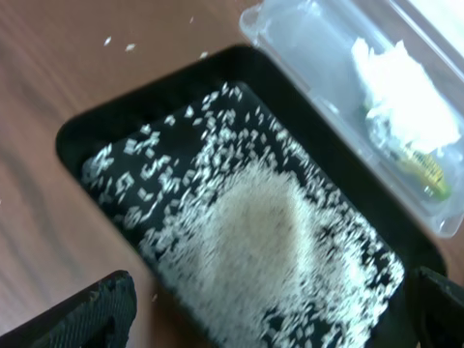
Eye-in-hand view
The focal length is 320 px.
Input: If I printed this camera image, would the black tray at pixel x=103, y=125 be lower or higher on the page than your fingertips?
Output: higher
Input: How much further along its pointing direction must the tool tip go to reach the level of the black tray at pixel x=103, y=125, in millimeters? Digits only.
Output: 142
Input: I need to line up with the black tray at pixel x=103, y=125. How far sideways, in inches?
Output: 4.5 left
